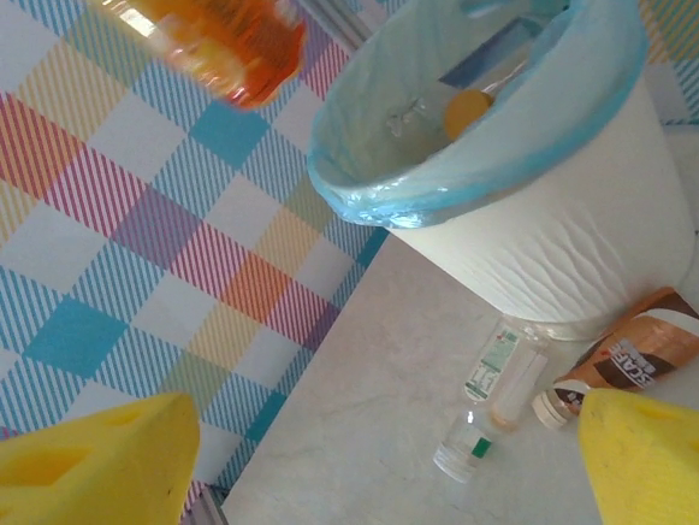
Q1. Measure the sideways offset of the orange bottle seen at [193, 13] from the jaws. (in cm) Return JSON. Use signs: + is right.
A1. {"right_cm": -8.3}

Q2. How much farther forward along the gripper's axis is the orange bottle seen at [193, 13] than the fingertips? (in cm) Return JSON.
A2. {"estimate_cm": 15.8}

